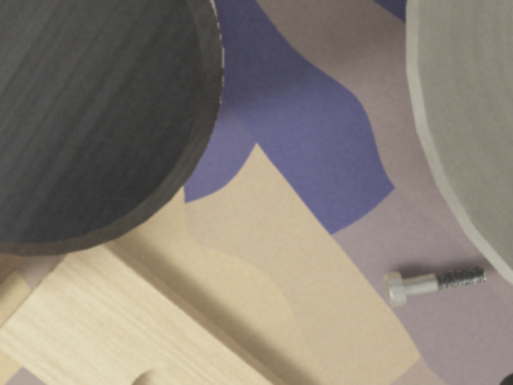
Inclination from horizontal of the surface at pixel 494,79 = 33 degrees
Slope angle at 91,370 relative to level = 0 degrees
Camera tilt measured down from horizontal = 75 degrees
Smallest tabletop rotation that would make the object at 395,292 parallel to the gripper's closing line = 10 degrees
